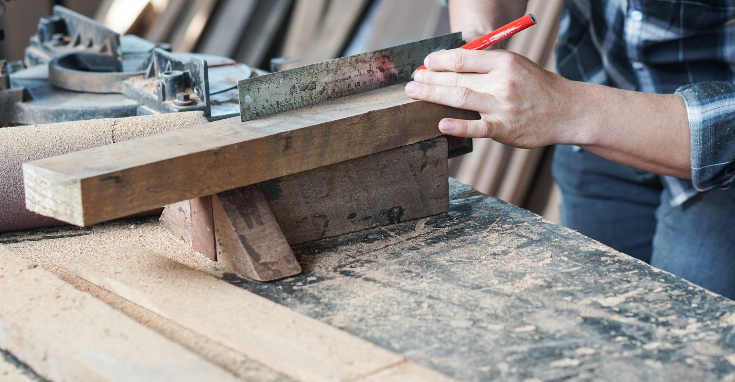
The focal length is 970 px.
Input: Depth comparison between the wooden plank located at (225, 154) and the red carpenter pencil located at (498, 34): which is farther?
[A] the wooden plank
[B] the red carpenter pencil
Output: [B]
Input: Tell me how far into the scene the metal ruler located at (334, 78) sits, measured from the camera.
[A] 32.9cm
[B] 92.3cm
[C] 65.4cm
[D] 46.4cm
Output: [B]
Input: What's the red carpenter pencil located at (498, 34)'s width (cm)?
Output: 1.2cm
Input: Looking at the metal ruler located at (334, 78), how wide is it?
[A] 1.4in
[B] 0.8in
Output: [A]
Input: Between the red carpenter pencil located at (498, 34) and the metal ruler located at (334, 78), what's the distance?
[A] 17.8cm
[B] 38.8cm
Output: [A]
